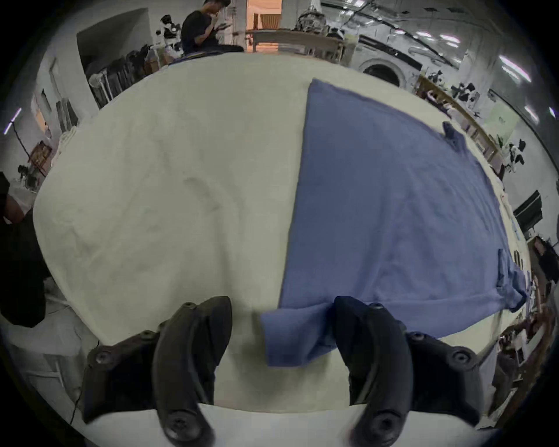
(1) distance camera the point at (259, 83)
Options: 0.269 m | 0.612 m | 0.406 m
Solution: 0.269 m
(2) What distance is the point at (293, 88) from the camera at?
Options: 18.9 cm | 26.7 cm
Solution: 26.7 cm
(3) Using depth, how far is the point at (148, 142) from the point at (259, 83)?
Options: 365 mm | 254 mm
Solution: 254 mm
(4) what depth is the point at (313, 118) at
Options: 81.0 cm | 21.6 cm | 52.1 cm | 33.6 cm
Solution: 21.6 cm
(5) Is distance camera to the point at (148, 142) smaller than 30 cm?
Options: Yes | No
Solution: Yes
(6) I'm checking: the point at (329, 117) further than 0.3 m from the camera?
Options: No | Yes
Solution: No
